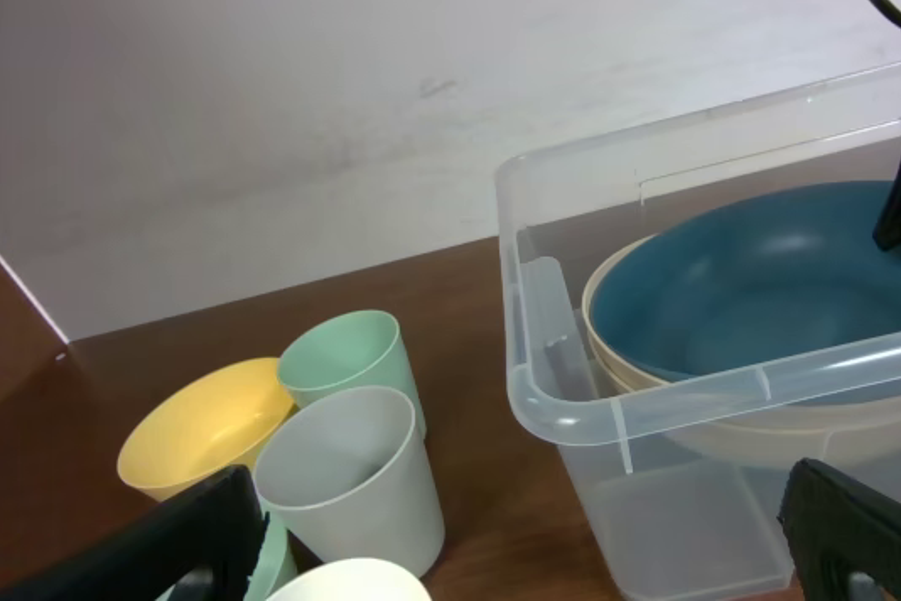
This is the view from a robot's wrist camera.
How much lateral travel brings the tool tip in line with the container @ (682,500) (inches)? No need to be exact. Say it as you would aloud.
two inches right

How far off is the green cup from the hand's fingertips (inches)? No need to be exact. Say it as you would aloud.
eleven inches

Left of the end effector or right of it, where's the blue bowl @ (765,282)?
right

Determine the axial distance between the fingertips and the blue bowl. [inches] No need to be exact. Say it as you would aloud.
ten inches

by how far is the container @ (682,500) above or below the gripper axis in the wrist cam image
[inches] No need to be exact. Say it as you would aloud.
three inches down

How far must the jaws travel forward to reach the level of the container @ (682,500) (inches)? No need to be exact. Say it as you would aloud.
three inches

